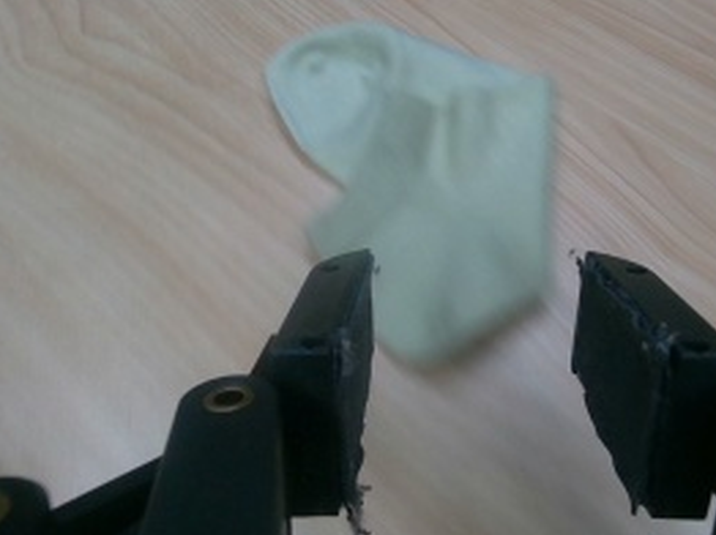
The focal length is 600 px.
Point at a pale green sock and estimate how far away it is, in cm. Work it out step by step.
Position in the image: (419, 121)
Endpoints: (326, 211), (550, 150)
Size in pixels = √((550 - 326)² + (211 - 150)²) = 232 px
Real size ≈ 8.2 cm
Depth = focal length · real size / size in pixels = 600 · 8.2 / 232 = 21.2 cm
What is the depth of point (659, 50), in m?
0.233
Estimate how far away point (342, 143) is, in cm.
21.2
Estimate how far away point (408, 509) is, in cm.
16.2
